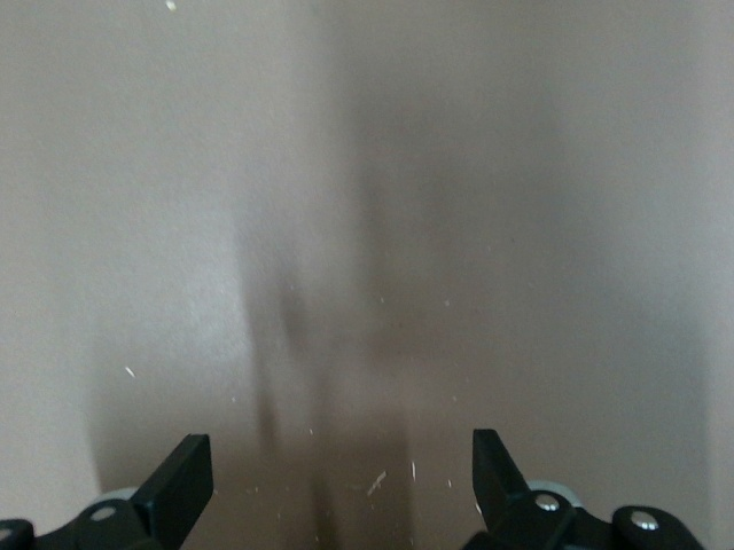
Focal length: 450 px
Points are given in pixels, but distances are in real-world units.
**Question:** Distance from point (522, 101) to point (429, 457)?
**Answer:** 20.7 cm.

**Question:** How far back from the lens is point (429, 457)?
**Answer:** 25.9 cm.

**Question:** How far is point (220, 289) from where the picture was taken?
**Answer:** 23.6 cm.

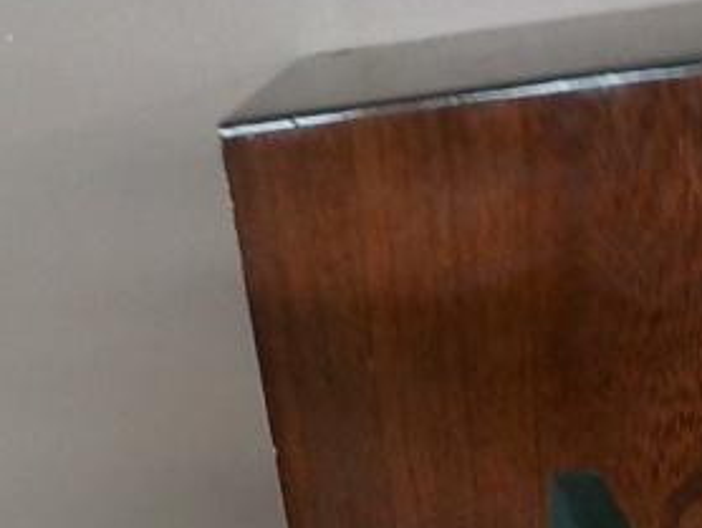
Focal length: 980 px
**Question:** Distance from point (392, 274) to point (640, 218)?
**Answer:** 7.9 cm.

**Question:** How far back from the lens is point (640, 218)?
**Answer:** 30.7 cm.

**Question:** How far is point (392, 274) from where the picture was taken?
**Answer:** 31.9 cm.

